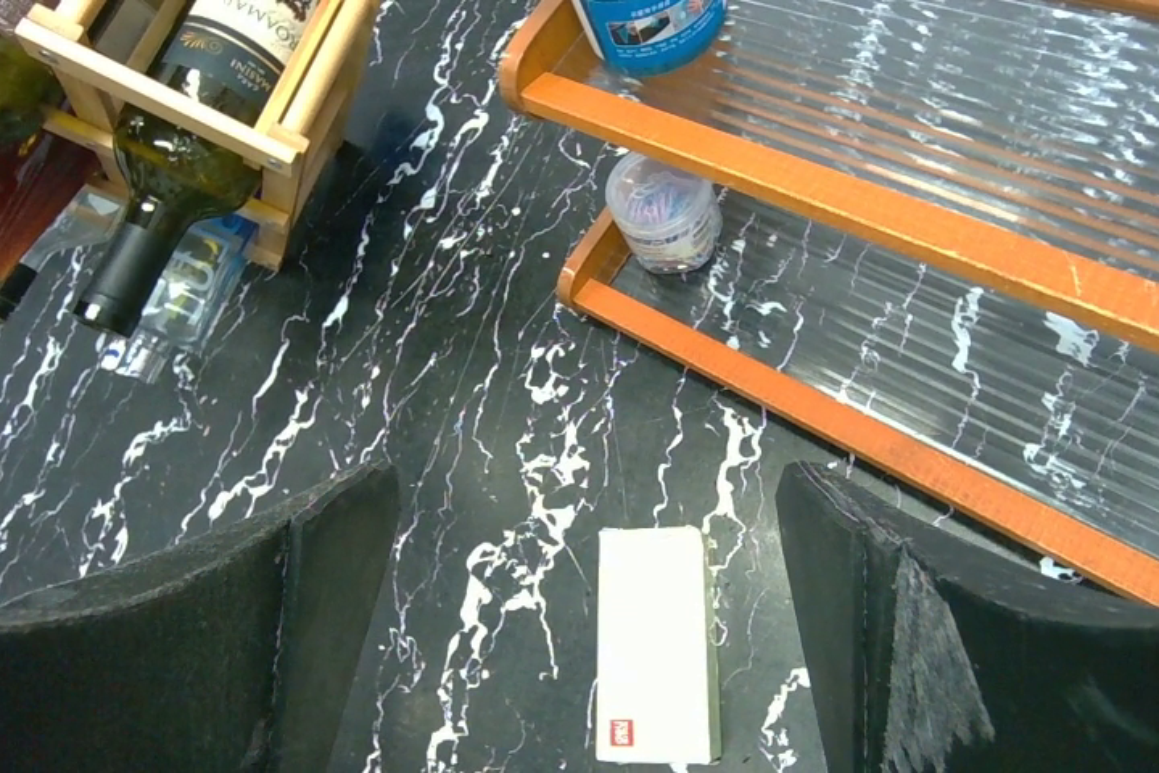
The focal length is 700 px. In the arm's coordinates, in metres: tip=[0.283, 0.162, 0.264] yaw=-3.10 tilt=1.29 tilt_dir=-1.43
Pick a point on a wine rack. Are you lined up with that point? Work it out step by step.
Wine rack: pixel (285, 145)
Spot straight below the gripper: (754, 604)
Gap right in the image ≈ -0.200 m
Gap up in the image ≈ 0.219 m
Image right, in the arm's axes = (cos(yaw), sin(yaw)) = (cos(-3.10), sin(-3.10)) = (-0.999, -0.042)
Image up, in the arm's axes = (-sin(yaw), cos(yaw)) = (0.042, -0.999)
Move = gap right × image right + gap up × image up = -0.200 × (-0.999, -0.042) + 0.219 × (0.042, -0.999) = (0.209, -0.210) m
New position = tip + move = (0.283, 0.162) + (0.209, -0.210) = (0.492, -0.048) m
Distance to move = √(0.209² + (-0.210)²) = 0.296 m
Lined up (within 0.02 m)? 0.296 ≥ 0.02, so no
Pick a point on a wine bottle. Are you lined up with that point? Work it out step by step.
Wine bottle: pixel (229, 49)
Spot straight below the gripper: (754, 604)
Gap right in the image ≈ -0.237 m
Gap up in the image ≈ 0.283 m
Image right, in the arm's axes = (cos(yaw), sin(yaw)) = (cos(-3.10), sin(-3.10)) = (-0.999, -0.042)
Image up, in the arm's axes = (-sin(yaw), cos(yaw)) = (0.042, -0.999)
Move = gap right × image right + gap up × image up = -0.237 × (-0.999, -0.042) + 0.283 × (0.042, -0.999) = (0.249, -0.273) m
New position = tip + move = (0.283, 0.162) + (0.249, -0.273) = (0.532, -0.111) m
Distance to move = √(0.249² + (-0.273)²) = 0.369 m
Lined up (within 0.02 m)? 0.369 ≥ 0.02, so no
